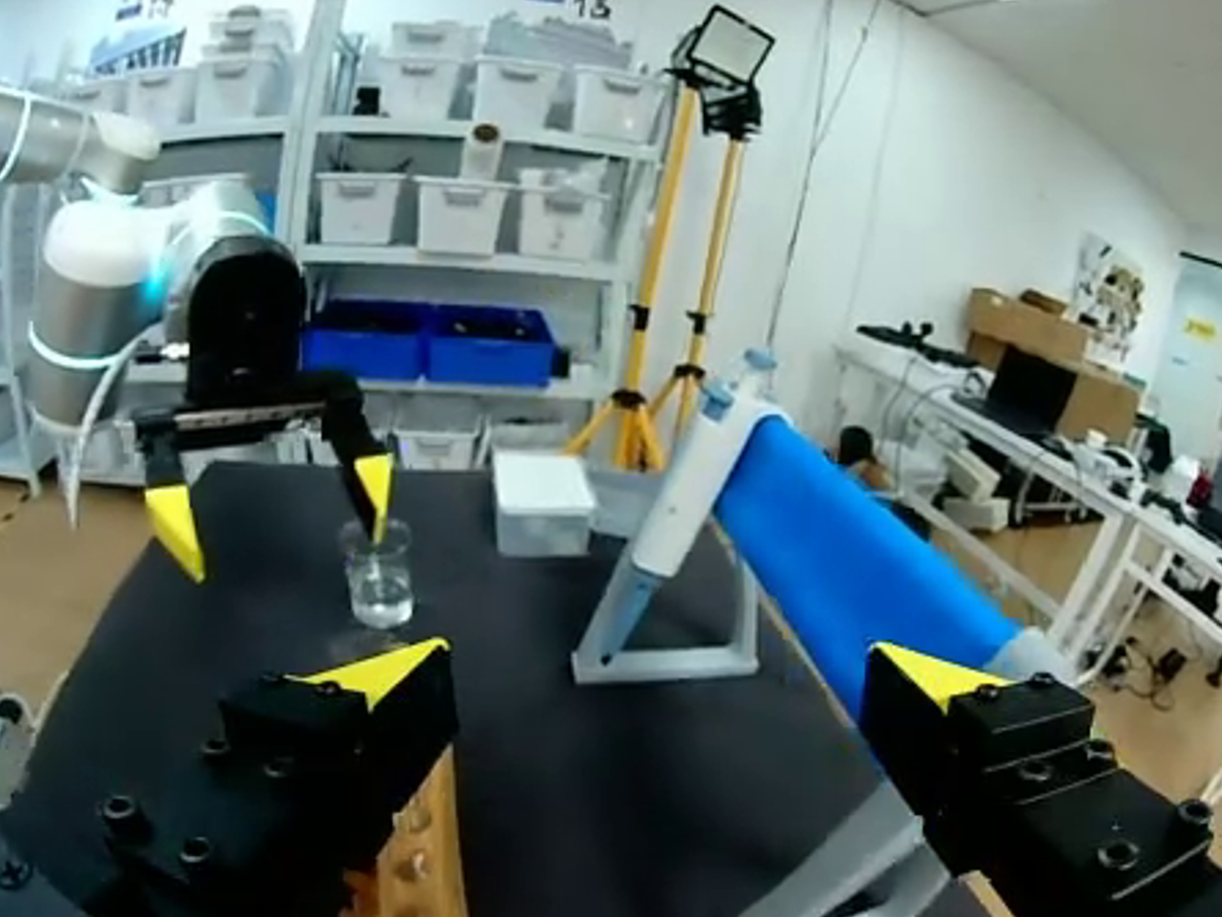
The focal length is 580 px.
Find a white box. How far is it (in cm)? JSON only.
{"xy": [545, 503], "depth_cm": 60.6}
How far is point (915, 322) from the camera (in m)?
2.948
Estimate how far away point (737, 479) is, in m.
0.332
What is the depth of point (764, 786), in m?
0.380
